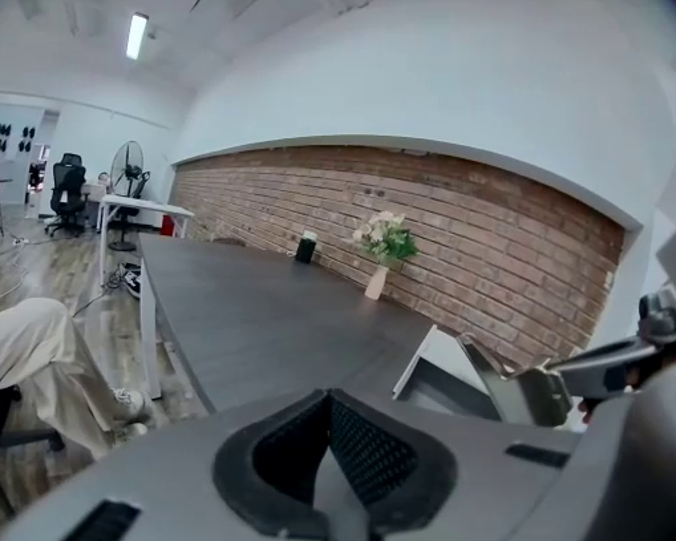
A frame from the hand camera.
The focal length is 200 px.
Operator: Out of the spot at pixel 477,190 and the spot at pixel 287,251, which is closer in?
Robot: Comparing how far the spot at pixel 477,190 and the spot at pixel 287,251 are from the camera, the nearer is the spot at pixel 477,190.
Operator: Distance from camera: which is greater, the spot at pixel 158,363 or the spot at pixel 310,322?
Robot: Of the pair the spot at pixel 158,363 and the spot at pixel 310,322, the one farther out is the spot at pixel 158,363.
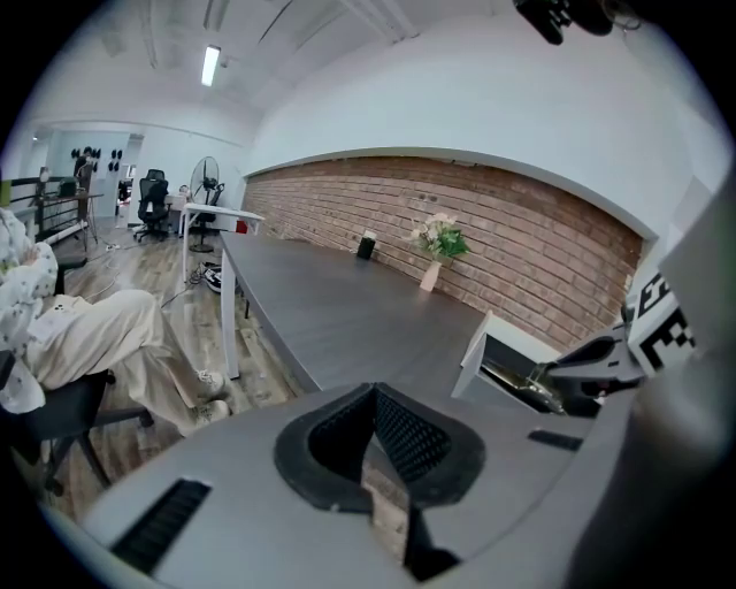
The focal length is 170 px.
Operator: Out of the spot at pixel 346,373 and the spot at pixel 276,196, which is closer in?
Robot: Comparing how far the spot at pixel 346,373 and the spot at pixel 276,196 are from the camera, the nearer is the spot at pixel 346,373.
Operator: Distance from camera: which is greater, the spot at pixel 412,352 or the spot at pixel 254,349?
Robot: Of the pair the spot at pixel 412,352 and the spot at pixel 254,349, the one farther out is the spot at pixel 254,349.
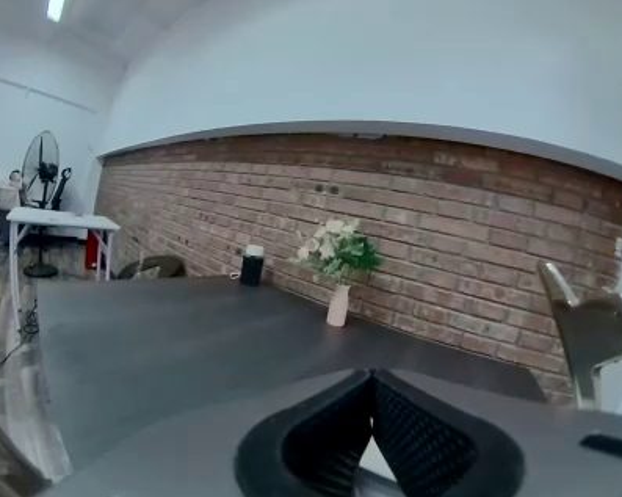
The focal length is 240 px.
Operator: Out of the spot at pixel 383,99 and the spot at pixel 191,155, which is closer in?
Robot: Comparing how far the spot at pixel 383,99 and the spot at pixel 191,155 are from the camera, the nearer is the spot at pixel 383,99.
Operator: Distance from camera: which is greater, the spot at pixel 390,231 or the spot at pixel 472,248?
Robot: Of the pair the spot at pixel 390,231 and the spot at pixel 472,248, the one farther out is the spot at pixel 390,231.
